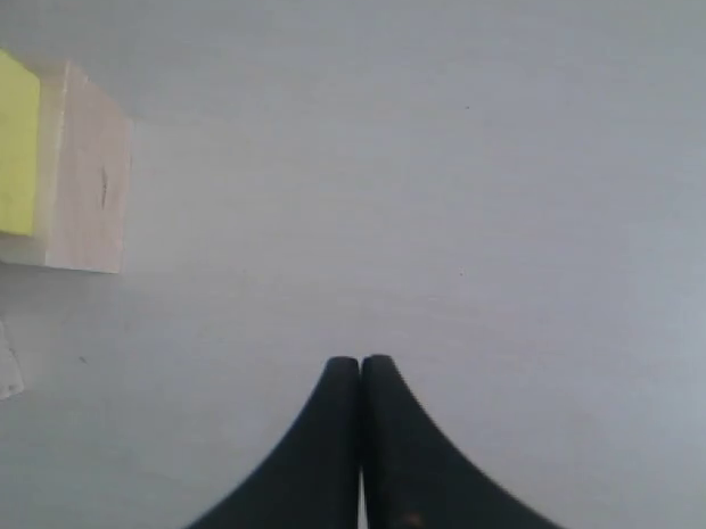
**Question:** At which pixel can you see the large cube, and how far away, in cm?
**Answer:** (88, 175), 23.6 centimeters

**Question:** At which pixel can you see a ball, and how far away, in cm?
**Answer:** I don't see any ball in this image.

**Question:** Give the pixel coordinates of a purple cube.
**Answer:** This photo doesn't show any purple cube.

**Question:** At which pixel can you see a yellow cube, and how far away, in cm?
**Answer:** (11, 141), 18.7 centimeters

